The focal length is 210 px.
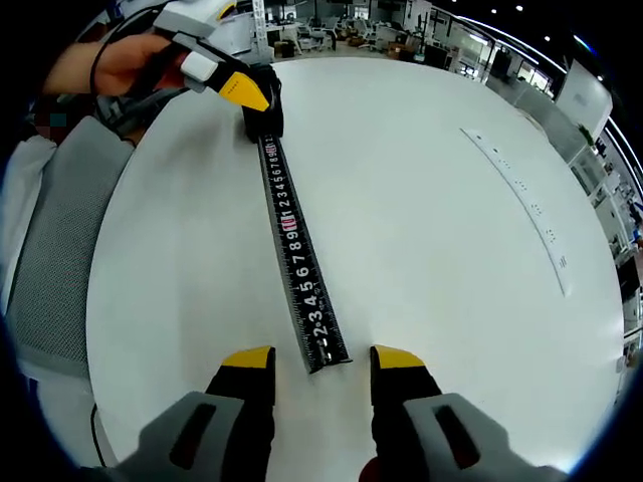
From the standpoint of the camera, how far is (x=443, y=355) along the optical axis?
12.1cm

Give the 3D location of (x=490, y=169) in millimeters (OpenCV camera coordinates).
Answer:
(227, -108, 213)

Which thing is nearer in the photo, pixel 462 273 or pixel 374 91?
pixel 462 273

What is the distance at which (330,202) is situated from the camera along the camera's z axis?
7.01 inches

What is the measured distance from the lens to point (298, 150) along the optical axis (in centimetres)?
21.0

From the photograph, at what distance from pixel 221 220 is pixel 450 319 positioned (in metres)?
0.204

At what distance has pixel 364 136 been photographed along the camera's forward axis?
0.734ft

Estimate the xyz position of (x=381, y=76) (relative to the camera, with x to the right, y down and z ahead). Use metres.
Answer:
(0.123, -0.380, 0.347)

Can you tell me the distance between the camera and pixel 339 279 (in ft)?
0.485

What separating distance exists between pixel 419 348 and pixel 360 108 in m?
0.303

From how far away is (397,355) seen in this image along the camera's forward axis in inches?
3.52

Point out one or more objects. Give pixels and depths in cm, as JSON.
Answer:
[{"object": "blade", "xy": [295, 252], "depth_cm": 14.2}]

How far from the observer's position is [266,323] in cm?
13.4

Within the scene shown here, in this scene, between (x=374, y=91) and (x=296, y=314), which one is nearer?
(x=296, y=314)

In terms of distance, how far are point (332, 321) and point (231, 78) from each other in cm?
21.4

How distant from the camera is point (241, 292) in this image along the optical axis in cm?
14.3

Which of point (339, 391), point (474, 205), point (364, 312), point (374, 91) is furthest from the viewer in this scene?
point (374, 91)

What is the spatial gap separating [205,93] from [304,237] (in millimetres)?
479
